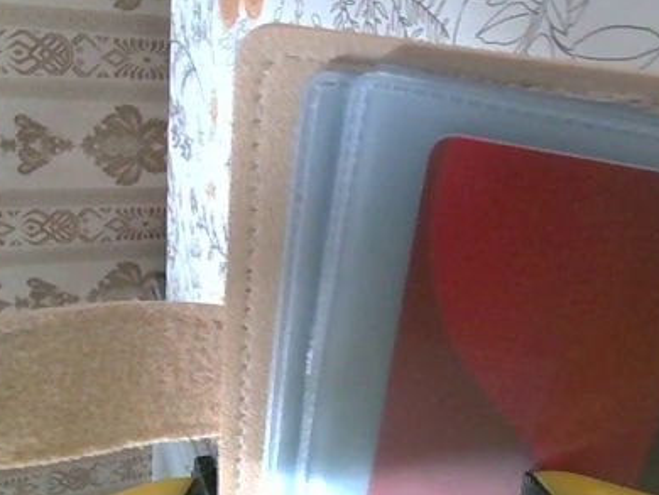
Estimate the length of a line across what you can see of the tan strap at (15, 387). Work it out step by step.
Real span: about 2.0 cm
Endpoints: (12, 465), (18, 313)
Span in pixels = sqrt((18 - 12)^2 + (465 - 313)^2) = 152 px
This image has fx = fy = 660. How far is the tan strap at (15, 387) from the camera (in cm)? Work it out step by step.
Depth = focal length * real span / span in pixels = 660 * 2.0 / 152 = 8.7 cm
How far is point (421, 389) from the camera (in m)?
0.088
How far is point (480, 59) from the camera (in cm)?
7.6
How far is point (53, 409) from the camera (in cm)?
8.7
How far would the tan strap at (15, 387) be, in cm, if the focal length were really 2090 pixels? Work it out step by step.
Depth = focal length * real span / span in pixels = 2090 * 2.0 / 152 = 27.5 cm
